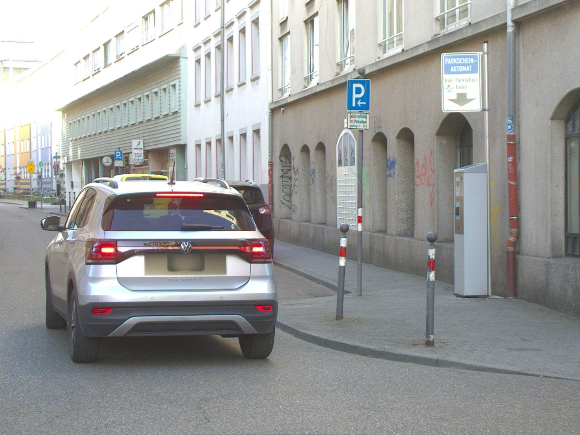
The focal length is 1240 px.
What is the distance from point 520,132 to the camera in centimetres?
1547

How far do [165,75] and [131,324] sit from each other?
44458 mm

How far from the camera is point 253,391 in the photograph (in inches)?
354

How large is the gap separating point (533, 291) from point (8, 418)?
8894mm

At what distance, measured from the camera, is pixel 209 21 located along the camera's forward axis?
1789 inches

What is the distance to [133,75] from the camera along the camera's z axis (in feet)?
192

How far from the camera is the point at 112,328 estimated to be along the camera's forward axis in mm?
9827

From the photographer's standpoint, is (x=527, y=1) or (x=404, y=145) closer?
(x=527, y=1)

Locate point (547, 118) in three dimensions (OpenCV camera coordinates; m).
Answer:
(3.07, -1.17, 14.85)

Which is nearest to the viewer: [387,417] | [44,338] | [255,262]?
[387,417]

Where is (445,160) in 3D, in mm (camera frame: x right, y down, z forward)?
(2351, -861, 18836)

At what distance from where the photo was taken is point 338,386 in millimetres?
9216

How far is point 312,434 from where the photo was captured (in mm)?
7396

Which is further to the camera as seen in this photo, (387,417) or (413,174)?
(413,174)

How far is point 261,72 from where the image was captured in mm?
36022

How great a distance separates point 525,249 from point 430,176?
4433mm

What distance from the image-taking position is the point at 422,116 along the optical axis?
20.1 m

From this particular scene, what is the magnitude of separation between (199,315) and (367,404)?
1979 mm

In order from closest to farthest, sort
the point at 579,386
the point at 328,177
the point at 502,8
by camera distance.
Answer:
1. the point at 579,386
2. the point at 502,8
3. the point at 328,177

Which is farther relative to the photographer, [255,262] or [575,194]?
[575,194]

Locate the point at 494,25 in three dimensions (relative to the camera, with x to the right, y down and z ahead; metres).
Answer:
(2.65, -2.47, 16.11)

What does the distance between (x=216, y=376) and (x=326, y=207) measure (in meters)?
18.4

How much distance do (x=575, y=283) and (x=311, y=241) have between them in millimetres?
15613
